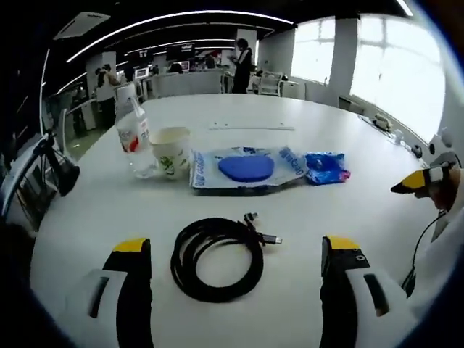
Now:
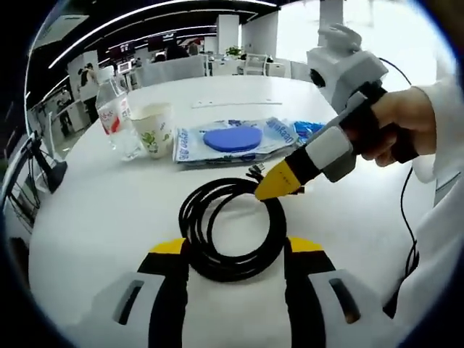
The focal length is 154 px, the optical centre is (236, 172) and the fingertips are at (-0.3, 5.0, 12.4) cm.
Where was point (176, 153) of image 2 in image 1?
[193, 179]
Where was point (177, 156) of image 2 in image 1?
[194, 182]
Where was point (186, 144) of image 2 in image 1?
[202, 170]
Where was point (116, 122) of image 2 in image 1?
[135, 141]
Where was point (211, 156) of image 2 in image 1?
[225, 186]
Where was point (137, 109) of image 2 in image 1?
[156, 133]
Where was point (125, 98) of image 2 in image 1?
[145, 119]
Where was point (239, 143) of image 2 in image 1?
[252, 174]
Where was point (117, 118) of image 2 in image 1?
[137, 138]
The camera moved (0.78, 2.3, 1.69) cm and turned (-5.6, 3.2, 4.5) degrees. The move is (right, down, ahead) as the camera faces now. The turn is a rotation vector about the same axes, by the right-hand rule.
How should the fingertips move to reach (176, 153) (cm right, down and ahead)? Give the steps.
Same point in image 1: (193, 179)
Lens distortion: too large to triangulate
Estimated depth ≈ 22.0 cm
Right of the camera ≈ -9.2 cm
Down from the camera ≈ -2.9 cm
From the fingertips = (right, down, depth) - fingertips = (-9.2, -2.9, 22.0) - (-0.3, 5.0, 12.4) = (-8.9, -7.9, 9.6) cm
Between the fingers? no
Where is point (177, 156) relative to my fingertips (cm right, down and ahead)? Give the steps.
Same point in image 1: (194, 182)
Lens distortion: too large to triangulate
Estimated depth ≈ 21.7 cm
Right of the camera ≈ -8.8 cm
Down from the camera ≈ -2.4 cm
From the fingertips = (right, down, depth) - fingertips = (-8.8, -2.4, 21.7) - (-0.3, 5.0, 12.4) = (-8.5, -7.4, 9.3) cm
Between the fingers? no
